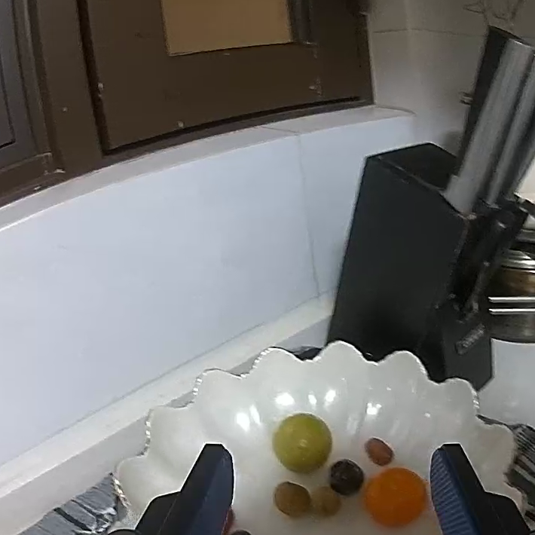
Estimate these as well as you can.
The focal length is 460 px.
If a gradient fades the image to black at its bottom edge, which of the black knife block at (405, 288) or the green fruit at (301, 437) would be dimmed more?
the green fruit
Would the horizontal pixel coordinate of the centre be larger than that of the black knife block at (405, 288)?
no
